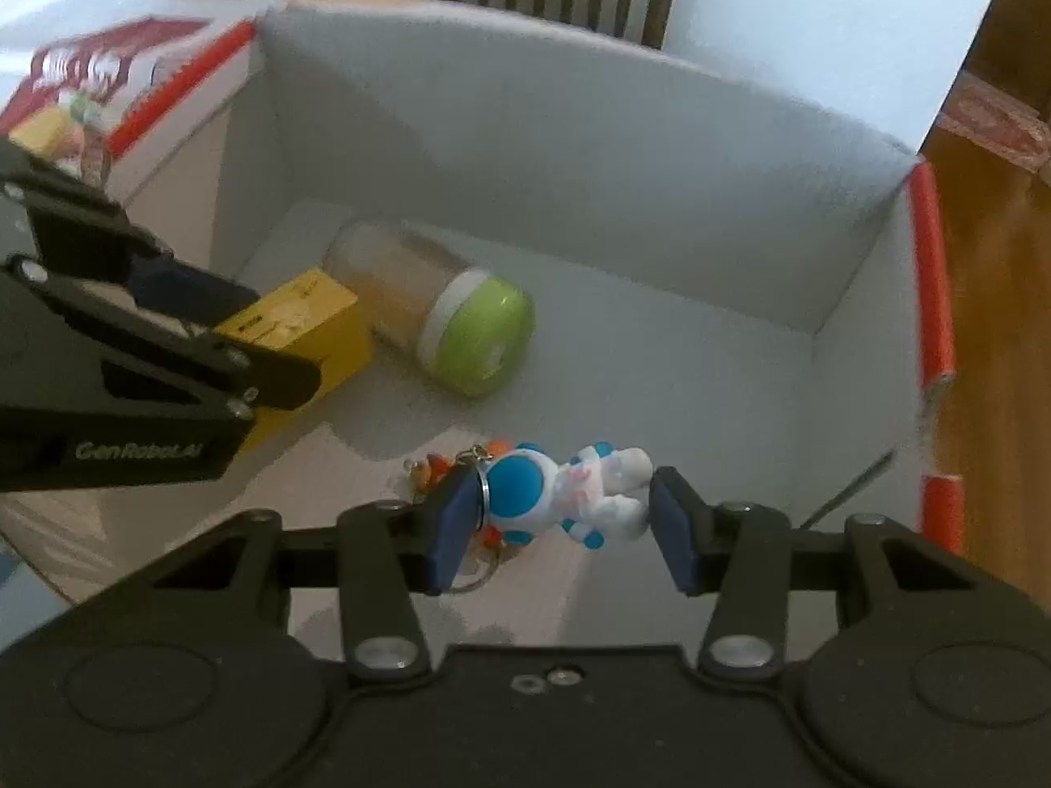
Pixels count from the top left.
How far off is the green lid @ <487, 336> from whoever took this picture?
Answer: 20.4 cm
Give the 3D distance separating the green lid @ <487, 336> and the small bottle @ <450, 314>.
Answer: 1.4 cm
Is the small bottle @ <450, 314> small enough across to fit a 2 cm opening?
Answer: No
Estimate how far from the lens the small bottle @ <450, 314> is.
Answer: 20.2 cm
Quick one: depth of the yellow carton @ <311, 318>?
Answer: 18.4 cm
